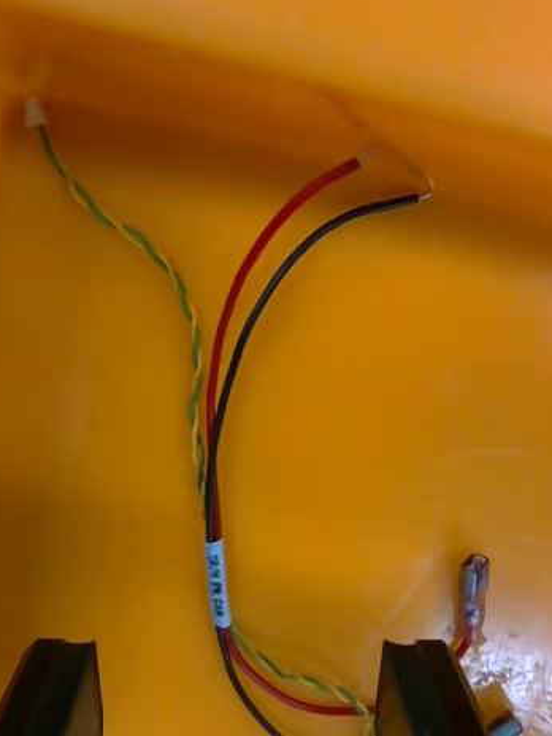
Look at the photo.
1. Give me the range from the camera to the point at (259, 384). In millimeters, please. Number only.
140
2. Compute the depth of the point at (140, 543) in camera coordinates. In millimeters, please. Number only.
150
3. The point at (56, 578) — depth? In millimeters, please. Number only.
153
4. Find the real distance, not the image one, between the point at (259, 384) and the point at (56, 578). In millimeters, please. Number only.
71
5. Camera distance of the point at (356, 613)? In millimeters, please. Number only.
156
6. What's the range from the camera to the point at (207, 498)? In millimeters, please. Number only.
145
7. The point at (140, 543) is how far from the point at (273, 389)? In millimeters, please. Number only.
50
